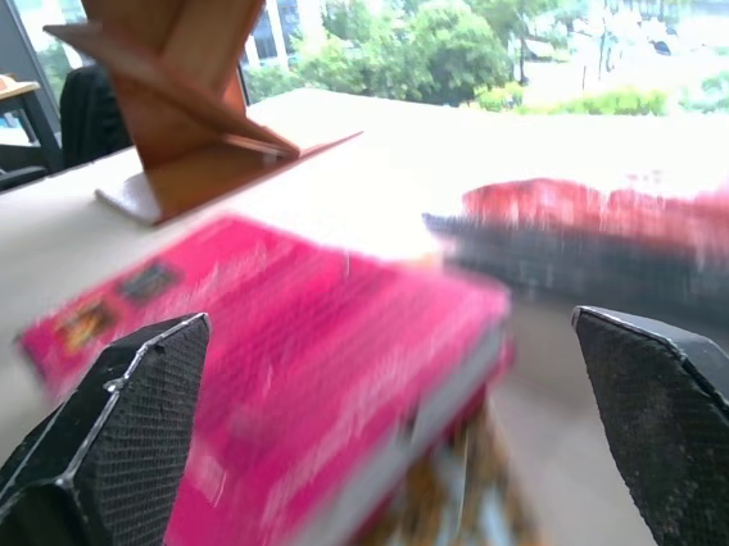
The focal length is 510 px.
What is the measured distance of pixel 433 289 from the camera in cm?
18.3

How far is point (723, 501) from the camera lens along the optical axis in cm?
6.3

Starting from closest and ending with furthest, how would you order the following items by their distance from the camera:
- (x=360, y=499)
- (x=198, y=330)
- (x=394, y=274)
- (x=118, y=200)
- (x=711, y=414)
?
(x=711, y=414), (x=198, y=330), (x=360, y=499), (x=394, y=274), (x=118, y=200)

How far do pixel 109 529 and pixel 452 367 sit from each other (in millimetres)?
110

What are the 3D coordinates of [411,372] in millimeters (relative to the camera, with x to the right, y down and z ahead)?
(14, 30, 151)

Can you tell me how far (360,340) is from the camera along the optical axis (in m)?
0.167

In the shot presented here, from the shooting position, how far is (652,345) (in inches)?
3.03

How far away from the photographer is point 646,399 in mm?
78

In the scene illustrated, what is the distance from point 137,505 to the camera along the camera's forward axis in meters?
0.067

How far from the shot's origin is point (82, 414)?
6.2cm

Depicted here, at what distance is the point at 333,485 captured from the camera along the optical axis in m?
0.124

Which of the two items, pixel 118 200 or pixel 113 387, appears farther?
pixel 118 200

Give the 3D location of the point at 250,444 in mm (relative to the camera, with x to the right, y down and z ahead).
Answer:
(-31, 47, 137)

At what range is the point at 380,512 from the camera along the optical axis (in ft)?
0.486

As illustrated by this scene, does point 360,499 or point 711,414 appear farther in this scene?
point 360,499

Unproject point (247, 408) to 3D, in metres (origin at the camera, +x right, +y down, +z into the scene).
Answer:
(-0.035, 0.041, 0.150)

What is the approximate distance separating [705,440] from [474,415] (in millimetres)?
114

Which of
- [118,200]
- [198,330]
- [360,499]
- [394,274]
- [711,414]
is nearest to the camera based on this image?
[711,414]

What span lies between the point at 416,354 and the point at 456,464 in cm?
3.7

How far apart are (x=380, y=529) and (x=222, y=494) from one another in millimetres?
48

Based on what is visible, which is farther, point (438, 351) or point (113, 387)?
point (438, 351)

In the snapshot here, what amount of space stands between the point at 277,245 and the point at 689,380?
188 millimetres
